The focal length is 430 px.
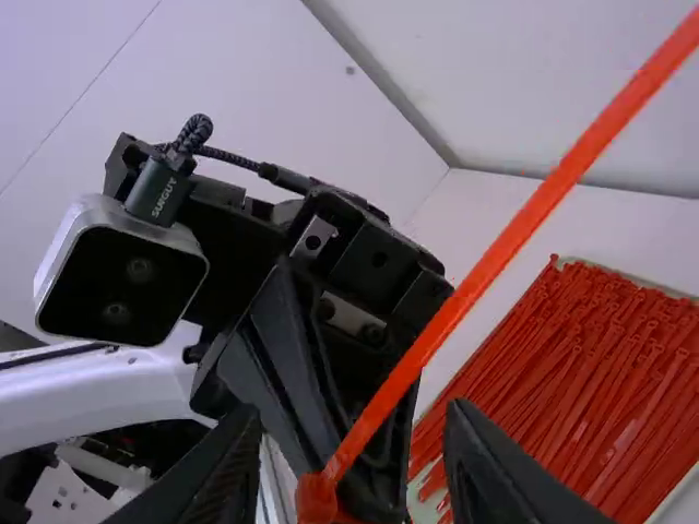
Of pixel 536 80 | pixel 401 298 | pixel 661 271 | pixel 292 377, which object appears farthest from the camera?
pixel 536 80

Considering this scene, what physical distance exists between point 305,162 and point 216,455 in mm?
810

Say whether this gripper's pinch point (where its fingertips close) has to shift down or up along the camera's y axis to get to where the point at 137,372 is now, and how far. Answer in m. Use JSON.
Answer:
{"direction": "down", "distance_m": 0.031}

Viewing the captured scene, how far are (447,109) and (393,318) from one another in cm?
73.4

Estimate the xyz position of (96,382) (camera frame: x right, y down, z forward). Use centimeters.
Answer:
(-15.8, 7.2, 26.4)

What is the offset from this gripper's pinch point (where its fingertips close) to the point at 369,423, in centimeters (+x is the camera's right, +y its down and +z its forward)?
(0.4, 0.1, 0.4)

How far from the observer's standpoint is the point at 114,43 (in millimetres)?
687

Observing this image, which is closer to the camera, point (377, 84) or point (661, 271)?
point (661, 271)

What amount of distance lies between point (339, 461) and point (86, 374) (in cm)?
23.2

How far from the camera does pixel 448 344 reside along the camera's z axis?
630 millimetres

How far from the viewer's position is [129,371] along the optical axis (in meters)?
0.263

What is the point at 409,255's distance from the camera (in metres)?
0.168

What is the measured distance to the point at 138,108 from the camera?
72.3 centimetres

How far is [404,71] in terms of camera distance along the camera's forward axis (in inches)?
31.62

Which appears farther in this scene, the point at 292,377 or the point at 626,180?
the point at 626,180

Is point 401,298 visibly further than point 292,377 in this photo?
Yes

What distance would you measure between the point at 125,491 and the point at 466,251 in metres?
1.023

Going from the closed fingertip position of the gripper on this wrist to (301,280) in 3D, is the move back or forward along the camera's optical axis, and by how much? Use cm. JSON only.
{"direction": "forward", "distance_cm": 5.1}

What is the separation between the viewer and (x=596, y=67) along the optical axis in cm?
47.6

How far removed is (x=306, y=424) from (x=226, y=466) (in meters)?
0.047

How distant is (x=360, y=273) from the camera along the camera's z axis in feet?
0.547

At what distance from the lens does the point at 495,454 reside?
0.067 m

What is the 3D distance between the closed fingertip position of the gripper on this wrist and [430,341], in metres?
0.025

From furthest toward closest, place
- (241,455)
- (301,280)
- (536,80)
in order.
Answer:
1. (536,80)
2. (301,280)
3. (241,455)

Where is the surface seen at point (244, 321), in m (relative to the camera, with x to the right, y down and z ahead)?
(-0.038, 0.019, 0.153)

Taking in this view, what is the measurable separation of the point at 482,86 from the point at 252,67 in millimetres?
401

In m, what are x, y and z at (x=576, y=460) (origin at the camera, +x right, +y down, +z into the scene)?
(0.215, 0.184, 0.404)
